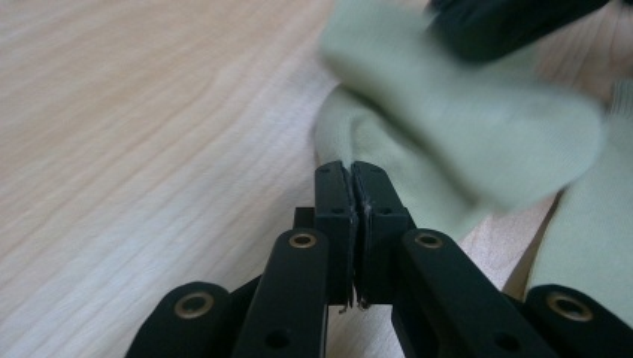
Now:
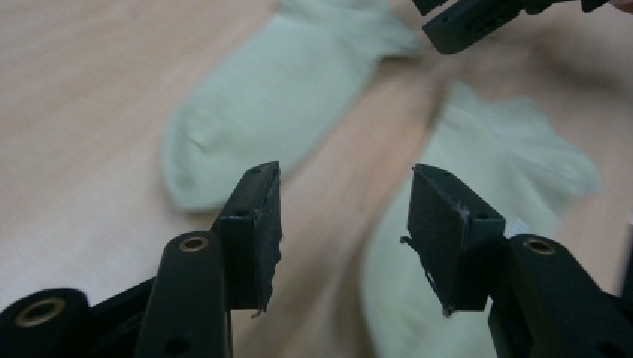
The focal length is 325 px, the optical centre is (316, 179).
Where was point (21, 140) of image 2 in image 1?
[38, 160]
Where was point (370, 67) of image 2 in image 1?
hidden
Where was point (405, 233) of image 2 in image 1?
hidden
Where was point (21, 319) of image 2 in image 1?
on the gripper
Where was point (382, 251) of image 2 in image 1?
hidden
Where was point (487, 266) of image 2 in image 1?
on the gripper
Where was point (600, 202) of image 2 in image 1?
out of view
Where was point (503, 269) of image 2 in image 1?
on the gripper
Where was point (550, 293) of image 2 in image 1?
on the gripper
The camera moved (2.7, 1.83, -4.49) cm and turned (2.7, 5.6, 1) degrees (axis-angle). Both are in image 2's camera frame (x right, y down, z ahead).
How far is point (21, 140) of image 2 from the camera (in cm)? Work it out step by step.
Match in image 1: (38, 160)
Lens distortion: small
With the camera's turn undone = (38, 160) rotated by (-2.7, -5.6, -1) degrees = (-22, 180)
Disparity in x = -22 - 21 = -43 px
Pixels from centre = -22 - 316 = -338 px
Depth = (focal length × move right - pixels from centre × move ahead) / disparity = (325 × 2.7 - (-338) × (-4.49)) / (-43) = (877.5 - 1517.62) / (-43) = -640.12 / (-43) = 14.9 cm
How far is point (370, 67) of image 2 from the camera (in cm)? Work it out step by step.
Match in image 1: hidden, so can't triangulate
Depth by eye ≈ 20.5 cm
